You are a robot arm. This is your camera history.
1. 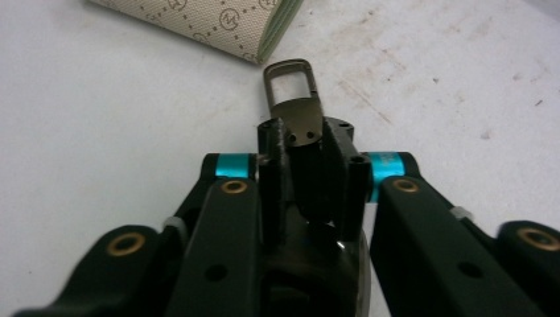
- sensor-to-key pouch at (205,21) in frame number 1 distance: 12 centimetres
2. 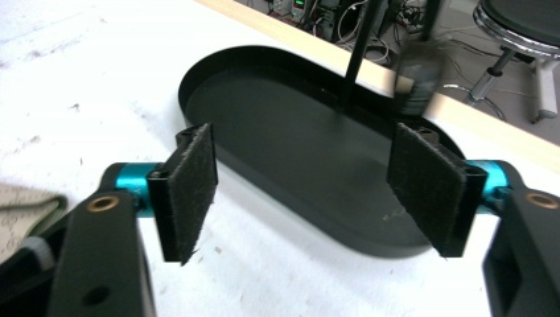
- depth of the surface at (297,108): 32 centimetres
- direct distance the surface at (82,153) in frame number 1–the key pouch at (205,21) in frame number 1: 7 centimetres
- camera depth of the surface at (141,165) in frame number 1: 11 centimetres
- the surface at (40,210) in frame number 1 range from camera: 10 centimetres
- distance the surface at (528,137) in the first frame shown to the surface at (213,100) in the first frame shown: 13 centimetres
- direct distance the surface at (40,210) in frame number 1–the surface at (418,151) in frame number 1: 14 centimetres
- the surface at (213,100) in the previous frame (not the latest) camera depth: 12 centimetres
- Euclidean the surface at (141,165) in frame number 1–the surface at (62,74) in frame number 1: 6 centimetres
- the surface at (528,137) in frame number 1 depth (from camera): 11 centimetres
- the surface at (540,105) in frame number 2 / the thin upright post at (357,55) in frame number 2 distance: 137 centimetres
